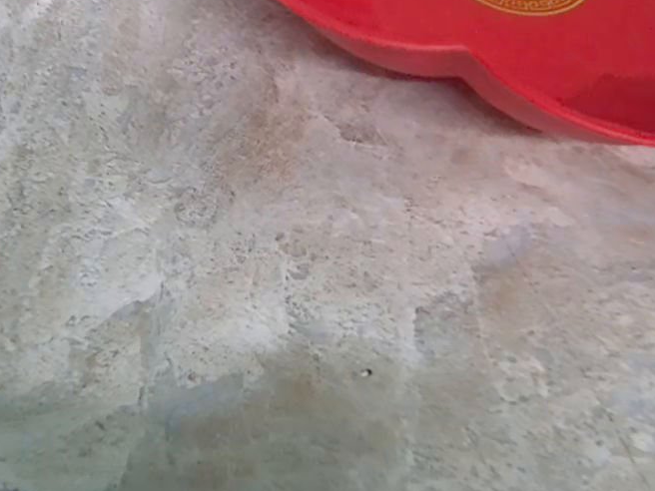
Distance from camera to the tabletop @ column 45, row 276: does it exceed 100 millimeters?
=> Yep
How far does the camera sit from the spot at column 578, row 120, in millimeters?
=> 177 millimeters
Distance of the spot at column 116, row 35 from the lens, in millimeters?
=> 226 millimeters
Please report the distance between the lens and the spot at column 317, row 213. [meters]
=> 0.200 meters
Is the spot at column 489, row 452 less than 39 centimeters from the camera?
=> Yep
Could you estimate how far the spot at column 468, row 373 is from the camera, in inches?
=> 7.1 inches
